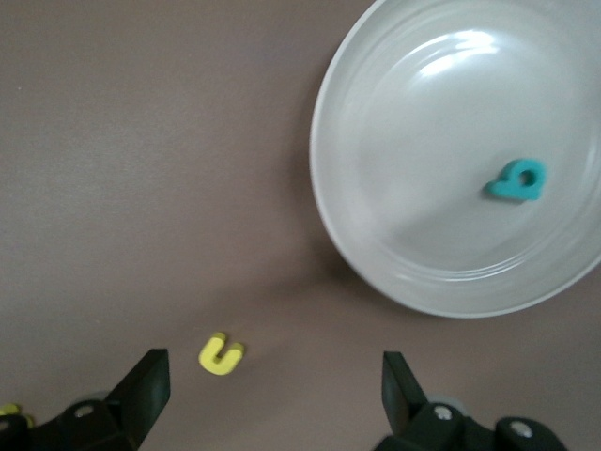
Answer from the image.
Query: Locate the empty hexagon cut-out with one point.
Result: I can't see the empty hexagon cut-out here.
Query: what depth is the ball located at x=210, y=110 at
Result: I don't see a ball.
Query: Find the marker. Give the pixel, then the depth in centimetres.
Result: I can't tell, because I don't see any marker.
